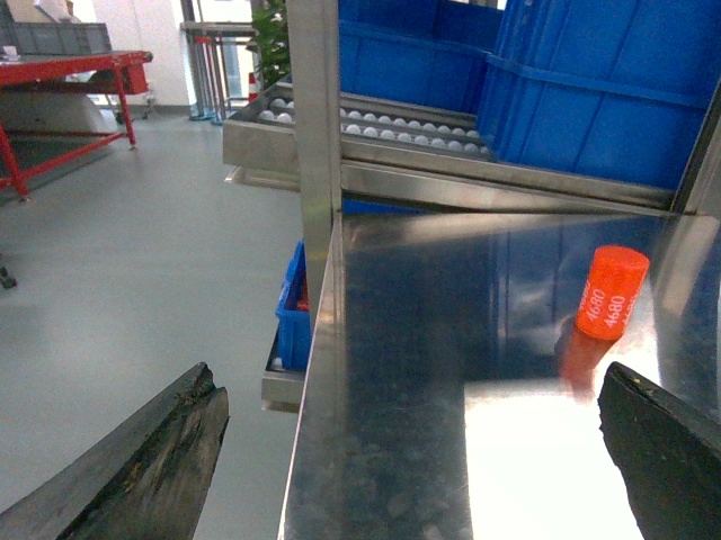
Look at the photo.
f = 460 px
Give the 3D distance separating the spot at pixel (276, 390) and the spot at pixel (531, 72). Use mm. 800
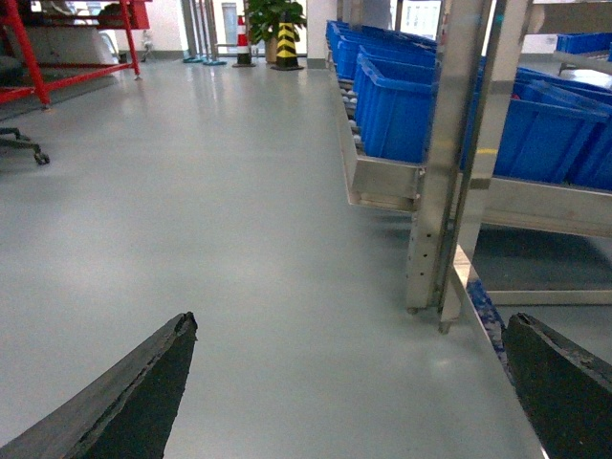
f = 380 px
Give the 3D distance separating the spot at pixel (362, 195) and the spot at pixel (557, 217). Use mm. 438
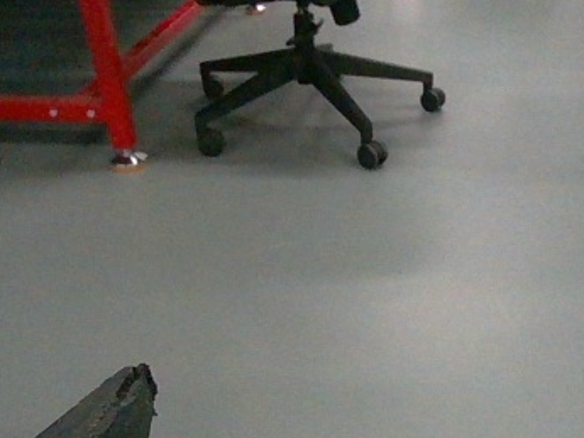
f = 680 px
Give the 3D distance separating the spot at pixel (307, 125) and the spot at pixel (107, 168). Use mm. 478
